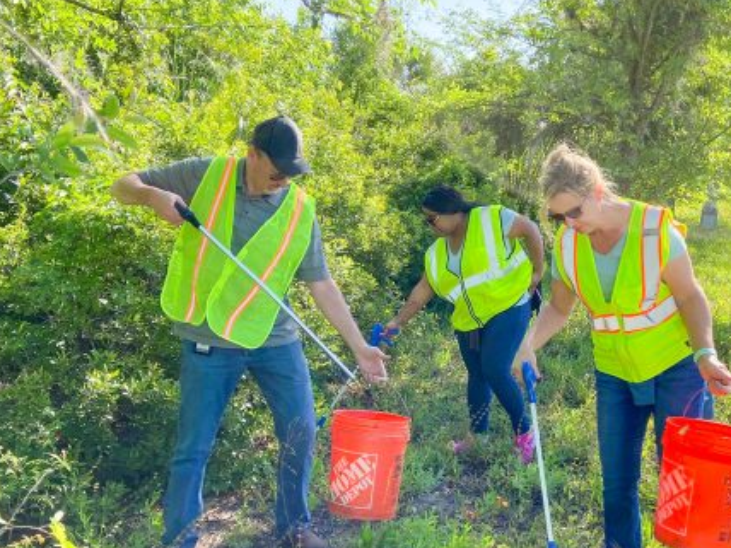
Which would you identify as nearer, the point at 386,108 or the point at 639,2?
the point at 639,2

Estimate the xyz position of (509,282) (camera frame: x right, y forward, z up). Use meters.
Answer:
(0.83, 4.75, -0.05)

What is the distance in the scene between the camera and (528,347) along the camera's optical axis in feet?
11.8

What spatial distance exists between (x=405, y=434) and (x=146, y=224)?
5.69ft

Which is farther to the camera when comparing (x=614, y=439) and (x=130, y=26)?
(x=130, y=26)

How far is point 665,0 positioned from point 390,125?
3868 millimetres

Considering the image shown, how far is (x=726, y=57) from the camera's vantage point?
7.31 m

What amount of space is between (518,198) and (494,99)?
1342 mm

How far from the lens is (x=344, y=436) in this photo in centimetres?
344

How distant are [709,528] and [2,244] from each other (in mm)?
3326

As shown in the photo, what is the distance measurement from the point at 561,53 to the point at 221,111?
3.45 meters

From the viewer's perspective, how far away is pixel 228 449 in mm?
4165

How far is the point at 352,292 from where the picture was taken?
5.75m

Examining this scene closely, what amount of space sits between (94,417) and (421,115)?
6557mm

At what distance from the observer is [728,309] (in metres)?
8.50

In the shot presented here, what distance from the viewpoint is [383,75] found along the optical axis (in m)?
10.7

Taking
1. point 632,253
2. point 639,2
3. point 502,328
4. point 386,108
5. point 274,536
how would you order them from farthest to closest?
point 386,108 > point 639,2 > point 502,328 > point 274,536 > point 632,253

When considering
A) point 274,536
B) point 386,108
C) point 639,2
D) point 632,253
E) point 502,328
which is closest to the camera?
point 632,253

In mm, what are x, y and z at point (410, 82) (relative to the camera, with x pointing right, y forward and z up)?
(671, 12309, 2787)

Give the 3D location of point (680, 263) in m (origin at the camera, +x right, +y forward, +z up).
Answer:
(1.17, 3.03, 0.04)

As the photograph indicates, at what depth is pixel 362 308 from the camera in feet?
20.6

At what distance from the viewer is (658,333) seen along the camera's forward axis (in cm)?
312

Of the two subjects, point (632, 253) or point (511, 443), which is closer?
point (632, 253)
